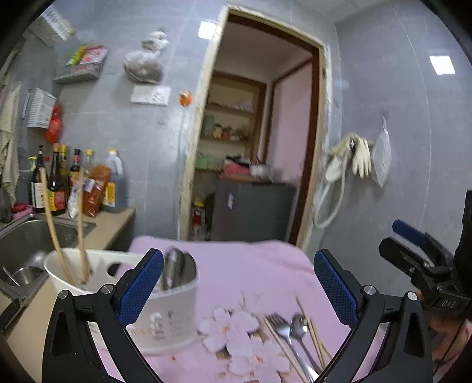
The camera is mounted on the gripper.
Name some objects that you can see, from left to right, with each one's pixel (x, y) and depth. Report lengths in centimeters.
brown plastic packet: [95, 186], 51.1 cm
clear plastic jug: [114, 200], 57.4 cm
white plastic basket: [166, 323], 14.5 cm
gray refrigerator: [247, 211], 126.7 cm
metal fork: [281, 326], 23.4 cm
metal spoon: [298, 326], 22.1 cm
wooden chopstick: [317, 343], 19.4 cm
white rubber glove: [361, 161], 69.5 cm
white plastic bag: [381, 157], 60.3 cm

